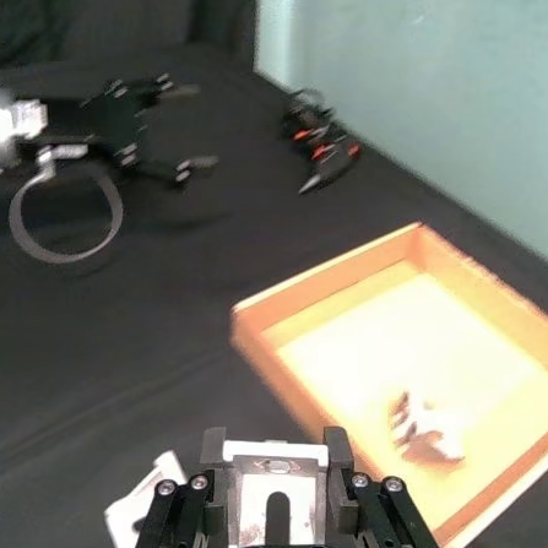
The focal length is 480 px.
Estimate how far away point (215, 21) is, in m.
0.94
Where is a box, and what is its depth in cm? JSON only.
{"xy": [402, 313], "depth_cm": 41.4}
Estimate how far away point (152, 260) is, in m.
0.43
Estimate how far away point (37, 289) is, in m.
0.40
